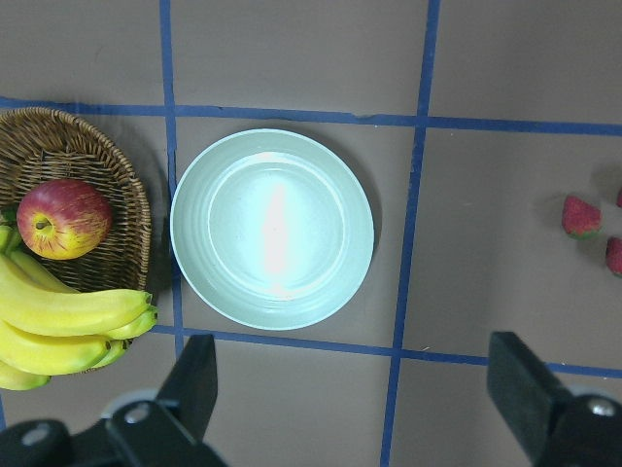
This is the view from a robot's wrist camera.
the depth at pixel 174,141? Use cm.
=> Roughly 44.3 centimetres
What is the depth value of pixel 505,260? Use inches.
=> Roughly 17.2 inches
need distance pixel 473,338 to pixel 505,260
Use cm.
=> Roughly 8.7 centimetres
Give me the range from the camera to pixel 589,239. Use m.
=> Roughly 0.422 metres
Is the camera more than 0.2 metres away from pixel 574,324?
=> Yes
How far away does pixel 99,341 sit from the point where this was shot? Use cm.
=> Roughly 42.2 centimetres
